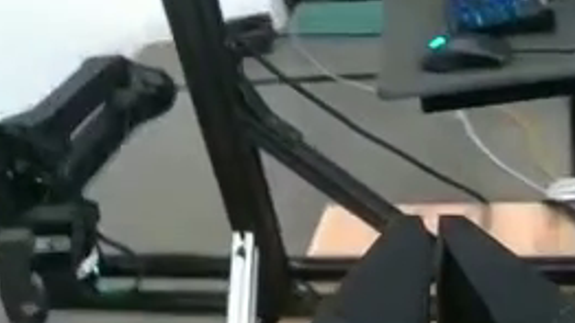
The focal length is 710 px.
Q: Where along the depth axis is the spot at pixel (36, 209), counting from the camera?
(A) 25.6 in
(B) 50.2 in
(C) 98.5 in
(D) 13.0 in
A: (A) 25.6 in
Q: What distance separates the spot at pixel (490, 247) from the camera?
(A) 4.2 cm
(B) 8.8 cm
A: (B) 8.8 cm
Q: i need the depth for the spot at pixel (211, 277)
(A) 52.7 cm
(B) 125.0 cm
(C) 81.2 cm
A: (C) 81.2 cm
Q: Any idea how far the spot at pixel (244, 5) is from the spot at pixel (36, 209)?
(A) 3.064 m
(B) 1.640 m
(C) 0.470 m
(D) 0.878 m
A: (A) 3.064 m
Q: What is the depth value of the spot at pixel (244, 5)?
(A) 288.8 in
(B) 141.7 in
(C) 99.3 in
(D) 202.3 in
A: (B) 141.7 in
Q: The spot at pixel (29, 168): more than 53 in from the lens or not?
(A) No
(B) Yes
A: (A) No
